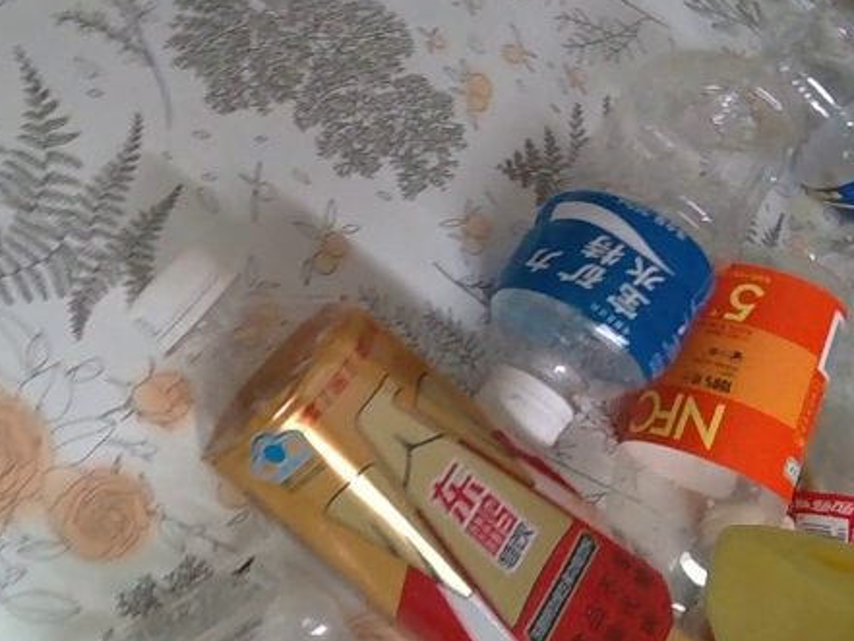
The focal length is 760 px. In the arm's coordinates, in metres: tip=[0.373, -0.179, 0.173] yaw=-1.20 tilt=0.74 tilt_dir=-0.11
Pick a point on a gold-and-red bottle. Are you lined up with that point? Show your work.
Gold-and-red bottle: at (467, 550)
Spot straight below the gripper: (137, 490)
Gap right in the picture ≈ 0.077 m
Gap up in the picture ≈ -0.015 m
Picture right, in the arm's axes = (cos(yaw), sin(yaw)) = (cos(-1.20), sin(-1.20)) = (0.362, -0.932)
Picture up, in the arm's axes = (-sin(yaw), cos(yaw)) = (0.932, 0.362)
Move = gap right × picture right + gap up × picture up = 0.077 × (0.362, -0.932) + (-0.015) × (0.932, 0.362) = (0.014, -0.077) m
New position = tip + move = (0.373, -0.179) + (0.014, -0.077) = (0.387, -0.256) m
Distance to move = √(0.014² + (-0.077)²) = 0.078 m
Lined up (within 0.02 m)? 0.078 ≥ 0.02, so no
